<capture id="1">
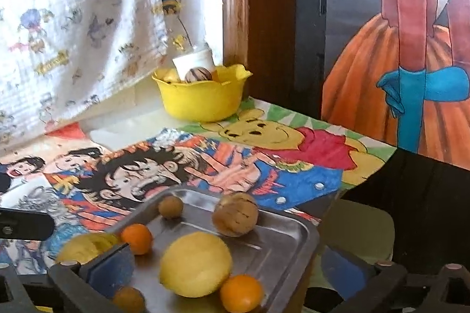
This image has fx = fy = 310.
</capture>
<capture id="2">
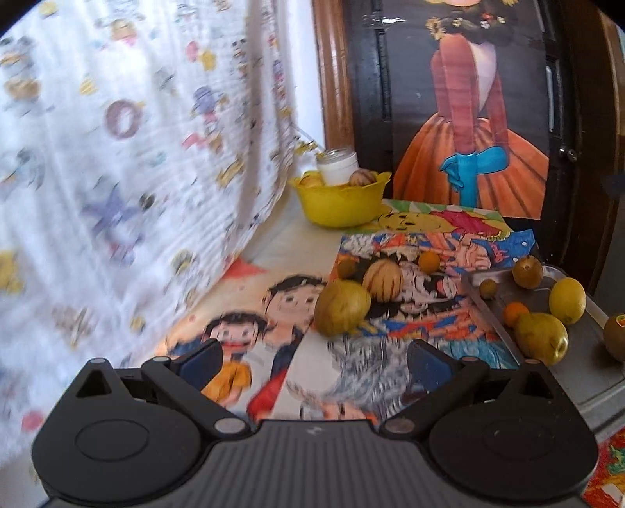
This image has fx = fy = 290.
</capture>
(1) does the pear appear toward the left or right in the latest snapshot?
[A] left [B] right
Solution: B
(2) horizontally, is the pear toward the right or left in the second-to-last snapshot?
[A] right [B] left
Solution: B
